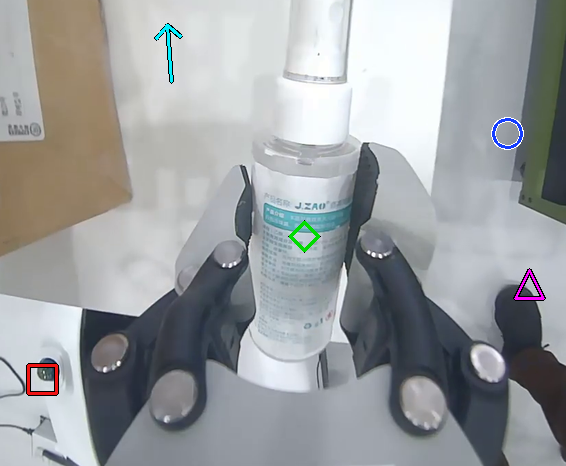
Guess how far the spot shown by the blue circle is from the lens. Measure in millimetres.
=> approx. 716 millimeters
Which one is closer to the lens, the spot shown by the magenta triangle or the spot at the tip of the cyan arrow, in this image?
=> the spot at the tip of the cyan arrow
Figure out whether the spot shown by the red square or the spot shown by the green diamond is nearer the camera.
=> the spot shown by the green diamond
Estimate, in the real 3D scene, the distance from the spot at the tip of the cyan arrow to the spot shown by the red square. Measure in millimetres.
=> approx. 746 millimeters
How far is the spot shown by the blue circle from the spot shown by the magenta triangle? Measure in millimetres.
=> approx. 400 millimeters
